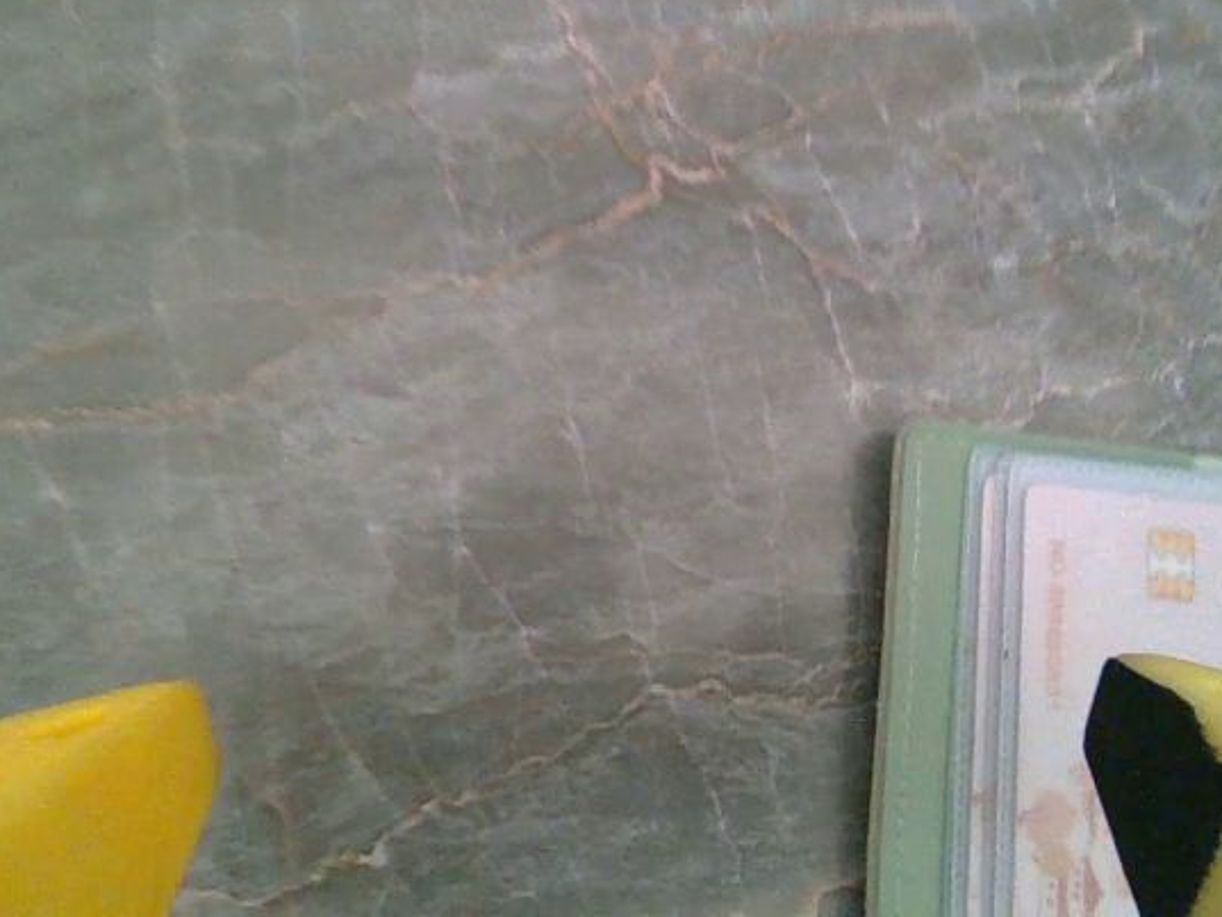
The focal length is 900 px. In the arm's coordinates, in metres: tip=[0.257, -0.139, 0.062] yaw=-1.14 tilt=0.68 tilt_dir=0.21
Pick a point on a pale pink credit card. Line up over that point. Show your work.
Pale pink credit card: pixel (1198, 581)
Going straight down, the gripper lands at: (596, 655)
Offset right in the picture ≈ 0.102 m
Offset up in the picture ≈ 0.011 m
Picture right, in the arm's axes = (cos(yaw), sin(yaw)) = (cos(-1.14), sin(-1.14)) = (0.418, -0.909)
Picture up, in the arm's axes = (-sin(yaw), cos(yaw)) = (0.909, 0.418)
Move = offset right × picture right + offset up × picture up = 0.102 × (0.418, -0.909) + 0.011 × (0.909, 0.418) = (0.053, -0.088) m
Goal = tip + move = (0.257, -0.139) + (0.053, -0.088) = (0.310, -0.227) m
Length of the move = √(0.053² + (-0.088)²) = 0.103 m
Lined up before moving (within 0.02 m)? 0.103 ≥ 0.02, so no
